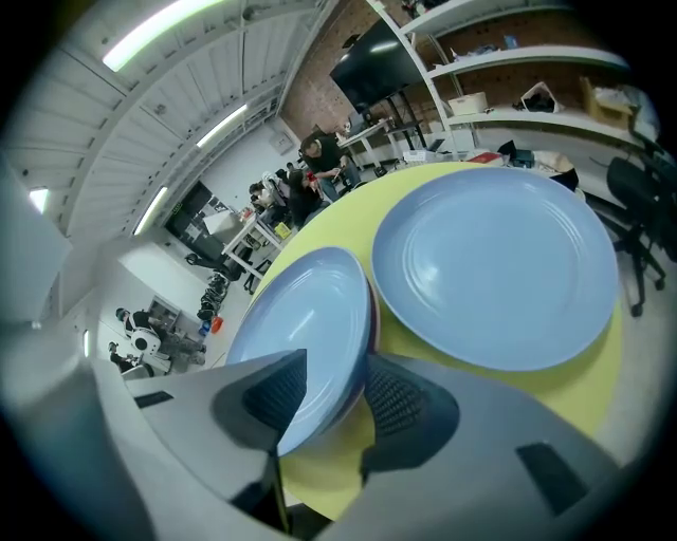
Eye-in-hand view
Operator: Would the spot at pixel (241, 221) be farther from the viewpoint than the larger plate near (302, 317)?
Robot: Yep
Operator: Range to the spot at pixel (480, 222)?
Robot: About 14.7 cm
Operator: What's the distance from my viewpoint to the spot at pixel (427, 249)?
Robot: About 17.1 cm
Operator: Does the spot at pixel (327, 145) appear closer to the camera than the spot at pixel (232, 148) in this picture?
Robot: Yep
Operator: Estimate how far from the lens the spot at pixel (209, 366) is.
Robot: About 181.8 cm
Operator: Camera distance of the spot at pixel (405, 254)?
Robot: About 18.1 cm
